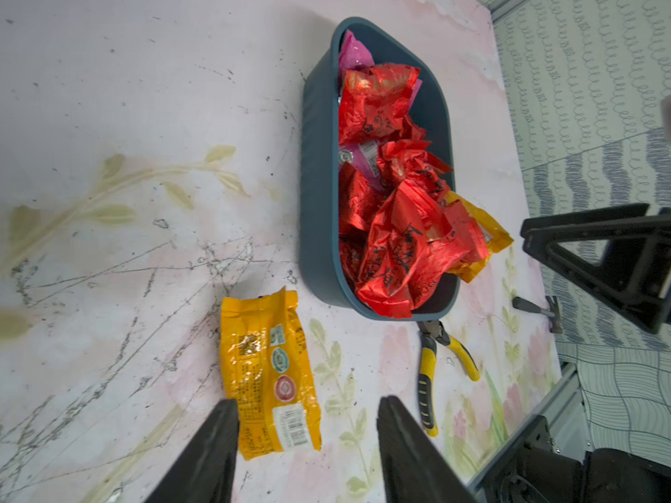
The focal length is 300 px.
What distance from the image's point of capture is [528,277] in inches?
23.05

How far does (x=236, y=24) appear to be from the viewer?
256 mm

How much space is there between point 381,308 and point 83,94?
242 mm

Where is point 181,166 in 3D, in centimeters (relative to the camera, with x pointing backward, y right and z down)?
(-21.2, -11.4, -5.9)

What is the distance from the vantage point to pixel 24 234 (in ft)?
0.502

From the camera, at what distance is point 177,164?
0.210 m

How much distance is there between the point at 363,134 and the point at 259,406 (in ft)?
0.697

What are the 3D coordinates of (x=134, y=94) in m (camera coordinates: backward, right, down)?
(-0.197, -0.141, -0.103)

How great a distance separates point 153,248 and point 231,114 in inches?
4.78

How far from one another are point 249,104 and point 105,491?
0.271 metres

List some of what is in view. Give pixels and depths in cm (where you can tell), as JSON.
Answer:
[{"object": "pliers", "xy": [430, 382], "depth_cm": 34.4}, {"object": "yellow tea bag", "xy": [270, 372], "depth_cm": 19.9}, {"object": "storage box", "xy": [316, 190]}, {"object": "yellow-orange packet", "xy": [490, 233], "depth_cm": 27.6}]

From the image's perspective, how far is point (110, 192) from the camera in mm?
181

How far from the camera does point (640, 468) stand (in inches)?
14.88

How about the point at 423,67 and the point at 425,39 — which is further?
the point at 425,39

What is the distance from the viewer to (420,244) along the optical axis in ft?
0.731

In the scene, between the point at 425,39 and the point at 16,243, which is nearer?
the point at 16,243

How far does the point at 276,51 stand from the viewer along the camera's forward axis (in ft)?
0.923

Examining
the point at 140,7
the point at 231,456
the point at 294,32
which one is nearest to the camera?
the point at 231,456
